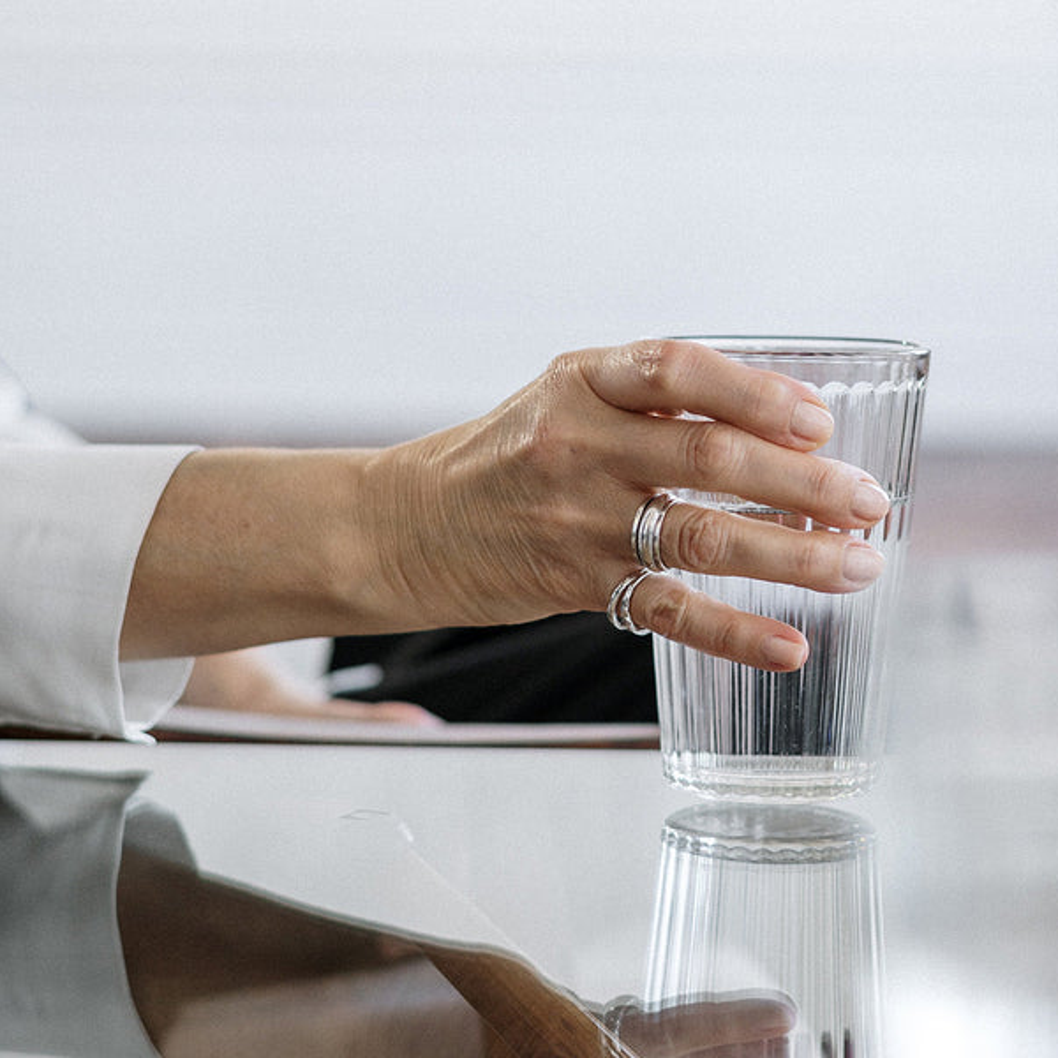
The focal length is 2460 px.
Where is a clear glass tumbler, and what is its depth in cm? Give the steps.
Location: (838, 630)
Edges: (753, 796), (873, 341)
Size in pixels = sqrt((873 - 753)^2 + (796 - 341)^2) = 471 px
Real size: about 14.2 cm
Distance from the camera = focal length * real size / size in pixels = 2460 * 14.2 / 471 = 74.2 cm
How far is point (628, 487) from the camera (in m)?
0.775
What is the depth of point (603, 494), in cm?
78.1
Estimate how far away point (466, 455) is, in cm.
82.8
